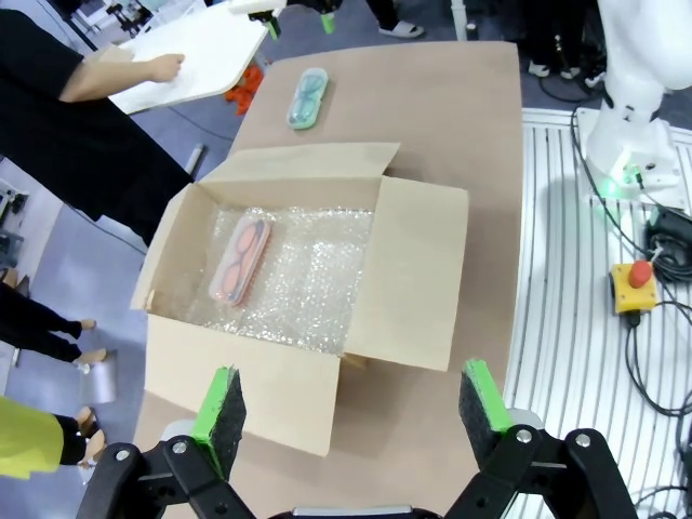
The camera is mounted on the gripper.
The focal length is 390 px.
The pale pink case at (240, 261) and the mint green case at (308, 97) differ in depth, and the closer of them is the pale pink case.
